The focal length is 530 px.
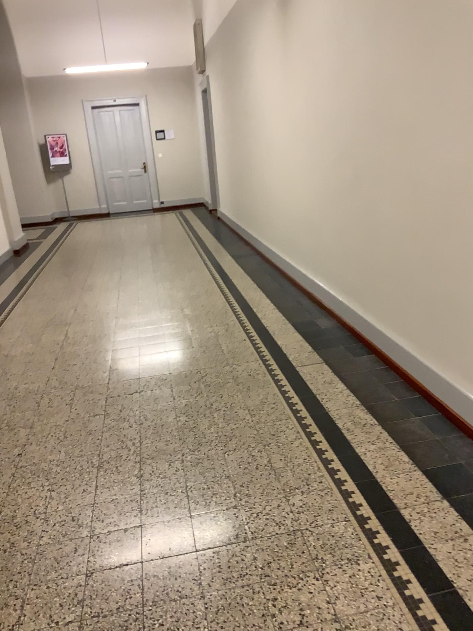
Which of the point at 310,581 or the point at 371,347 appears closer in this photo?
the point at 310,581

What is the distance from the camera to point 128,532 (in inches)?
81.3

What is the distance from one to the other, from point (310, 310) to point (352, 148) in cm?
143

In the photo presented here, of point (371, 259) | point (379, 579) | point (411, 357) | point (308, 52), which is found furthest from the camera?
point (308, 52)

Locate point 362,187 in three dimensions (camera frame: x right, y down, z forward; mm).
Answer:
(825, -789, 3422)

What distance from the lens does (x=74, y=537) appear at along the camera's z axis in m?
2.07

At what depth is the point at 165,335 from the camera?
4.14 meters

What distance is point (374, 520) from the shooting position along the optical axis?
2.02m

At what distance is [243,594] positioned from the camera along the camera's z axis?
1.74 m

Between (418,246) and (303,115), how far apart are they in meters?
2.11

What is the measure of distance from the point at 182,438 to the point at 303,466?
2.16 ft

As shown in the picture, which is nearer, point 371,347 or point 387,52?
point 387,52

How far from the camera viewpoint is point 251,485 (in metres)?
2.28

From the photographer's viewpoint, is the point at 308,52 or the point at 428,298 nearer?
the point at 428,298

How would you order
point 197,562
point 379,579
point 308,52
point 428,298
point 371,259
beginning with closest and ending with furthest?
point 379,579 < point 197,562 < point 428,298 < point 371,259 < point 308,52

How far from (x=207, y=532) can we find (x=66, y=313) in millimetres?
3325

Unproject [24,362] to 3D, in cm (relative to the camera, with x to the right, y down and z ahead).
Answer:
(-155, 39, 386)

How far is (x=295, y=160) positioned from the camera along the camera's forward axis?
15.6 feet

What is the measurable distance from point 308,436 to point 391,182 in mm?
1506

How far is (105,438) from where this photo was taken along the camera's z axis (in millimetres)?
2748

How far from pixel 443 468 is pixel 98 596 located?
148cm

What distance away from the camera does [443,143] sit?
245cm

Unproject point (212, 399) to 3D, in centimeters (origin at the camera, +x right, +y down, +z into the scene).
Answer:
(-14, 53, 310)
